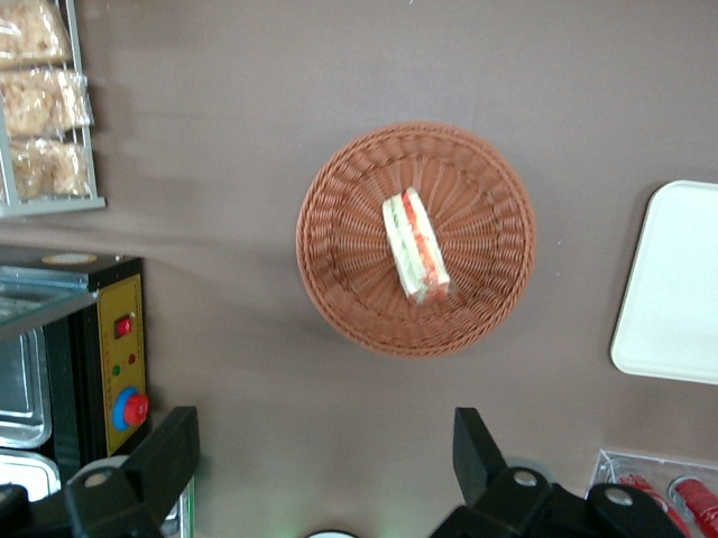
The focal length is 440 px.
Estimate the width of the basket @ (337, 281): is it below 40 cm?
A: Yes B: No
A
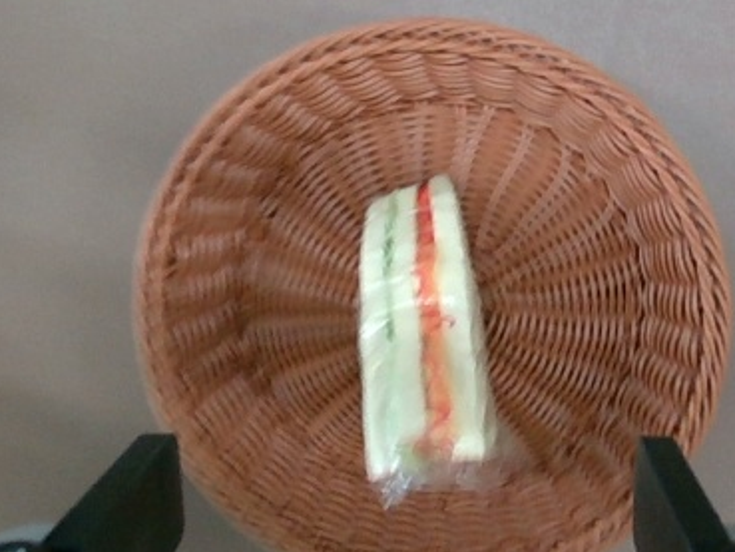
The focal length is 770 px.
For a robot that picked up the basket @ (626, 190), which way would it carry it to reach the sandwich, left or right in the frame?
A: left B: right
A
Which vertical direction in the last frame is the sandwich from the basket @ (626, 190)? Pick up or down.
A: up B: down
B
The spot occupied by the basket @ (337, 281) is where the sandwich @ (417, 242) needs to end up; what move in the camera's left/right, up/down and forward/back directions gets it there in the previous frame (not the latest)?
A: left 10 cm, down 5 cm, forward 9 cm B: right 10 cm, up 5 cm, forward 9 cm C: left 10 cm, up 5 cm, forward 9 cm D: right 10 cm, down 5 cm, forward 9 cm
A
